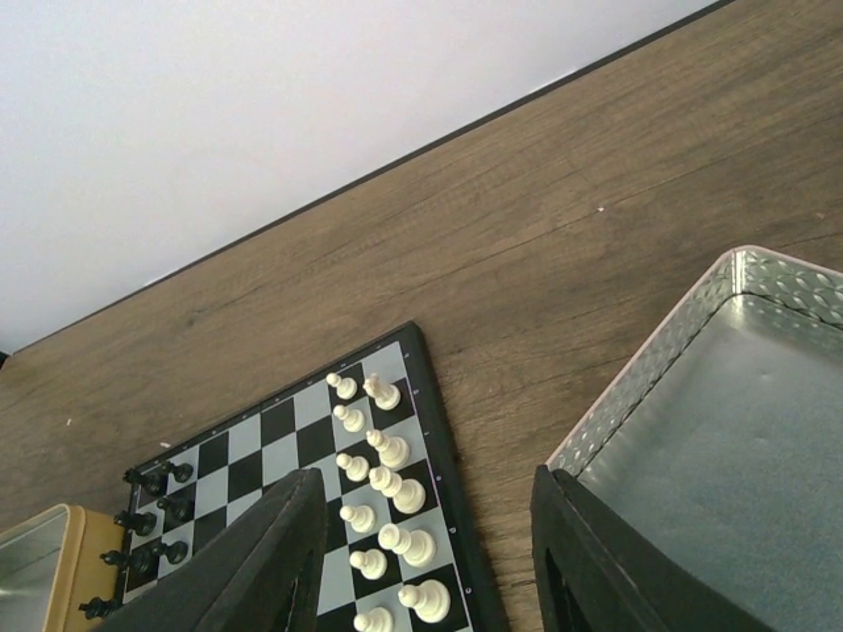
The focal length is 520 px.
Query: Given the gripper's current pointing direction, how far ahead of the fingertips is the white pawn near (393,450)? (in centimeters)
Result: 18.1 cm
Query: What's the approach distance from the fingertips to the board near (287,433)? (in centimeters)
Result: 23.7 cm
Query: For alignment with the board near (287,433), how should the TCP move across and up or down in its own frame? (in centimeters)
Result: left by 10.3 cm, then down by 17.0 cm
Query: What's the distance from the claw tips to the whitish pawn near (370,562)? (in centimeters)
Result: 22.6 cm
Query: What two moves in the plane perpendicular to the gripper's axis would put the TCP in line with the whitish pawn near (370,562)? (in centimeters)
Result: left by 3.1 cm, then down by 18.0 cm
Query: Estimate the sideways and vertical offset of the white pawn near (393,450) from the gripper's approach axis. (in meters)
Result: left by 0.020 m, then down by 0.139 m
